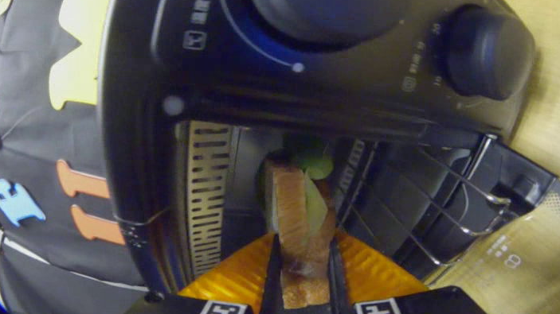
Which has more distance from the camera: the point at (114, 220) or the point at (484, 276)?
The point at (114, 220).
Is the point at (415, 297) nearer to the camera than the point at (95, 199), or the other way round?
The closer one is the point at (415, 297).
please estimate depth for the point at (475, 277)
Approximately 4.7 inches.
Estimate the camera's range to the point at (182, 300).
That's 2.7 inches.
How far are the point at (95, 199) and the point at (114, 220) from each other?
My estimate is 3.4 inches.
